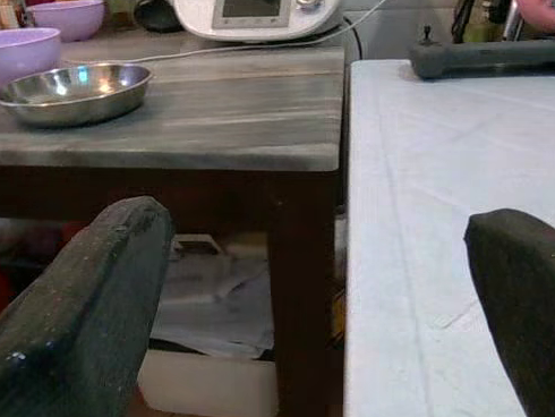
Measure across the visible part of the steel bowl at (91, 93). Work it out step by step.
Real size ≈ 13.3 cm
Endpoints: (3, 106), (146, 86)
Size in the image = √((146 − 3)² + (106 − 86)²) = 144 px
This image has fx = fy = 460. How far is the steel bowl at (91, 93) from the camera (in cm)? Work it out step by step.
Depth = focal length × real size / size in the image = 460 × 13.3 / 144 = 42.5 cm
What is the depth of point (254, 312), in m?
0.877
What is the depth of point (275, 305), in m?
0.495
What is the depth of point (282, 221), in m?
0.426
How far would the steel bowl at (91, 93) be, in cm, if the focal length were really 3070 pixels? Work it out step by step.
Depth = focal length × real size / size in the image = 3070 × 13.3 / 144 = 283.5 cm
